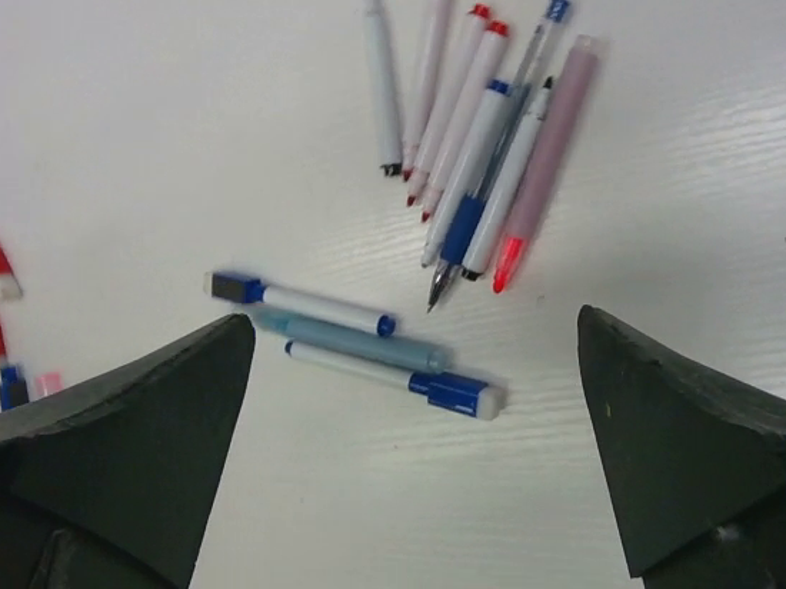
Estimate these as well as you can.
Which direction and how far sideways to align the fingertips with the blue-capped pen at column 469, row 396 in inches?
0.8 inches to the right, roughly.

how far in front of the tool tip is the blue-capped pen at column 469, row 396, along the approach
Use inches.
Something like 0.9 inches.

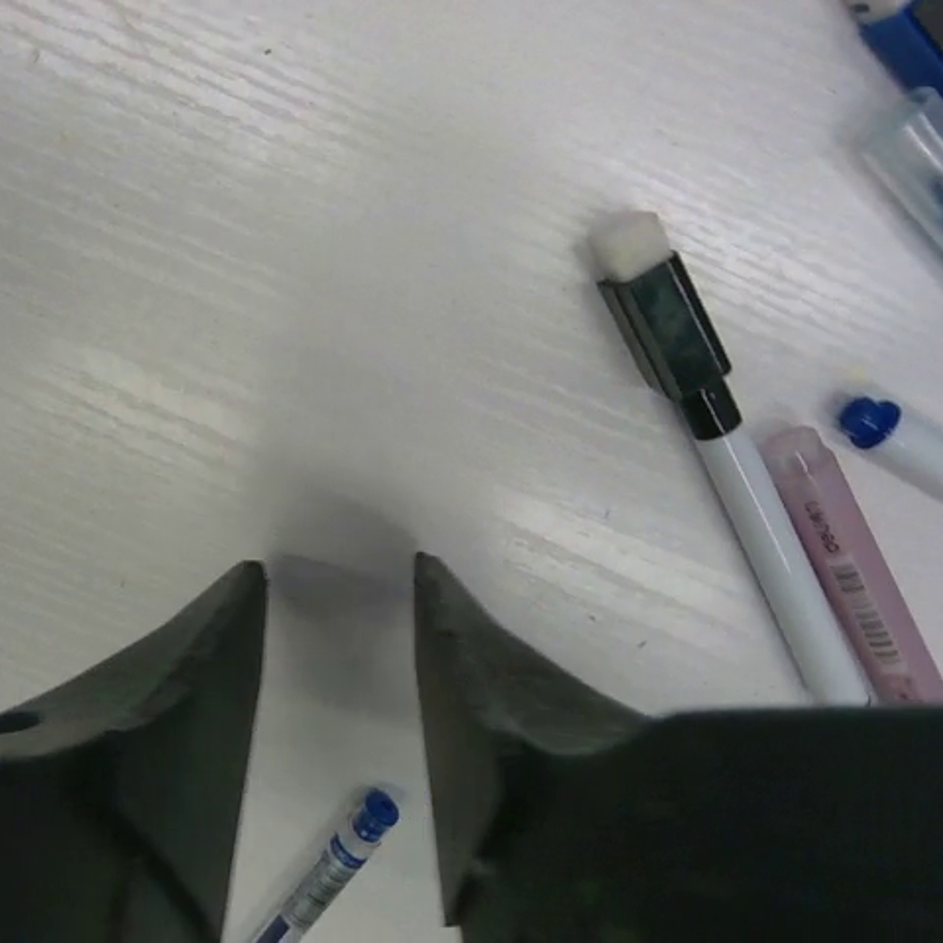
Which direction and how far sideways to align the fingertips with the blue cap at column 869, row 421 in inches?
3.8 inches to the right, roughly.

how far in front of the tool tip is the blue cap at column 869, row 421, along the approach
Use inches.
Something like 0.6 inches.

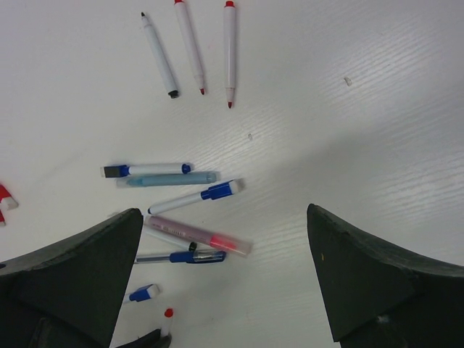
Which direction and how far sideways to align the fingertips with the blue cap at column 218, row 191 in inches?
0.3 inches to the left, roughly.

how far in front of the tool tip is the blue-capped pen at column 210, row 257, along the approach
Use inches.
Something like 1.6 inches.

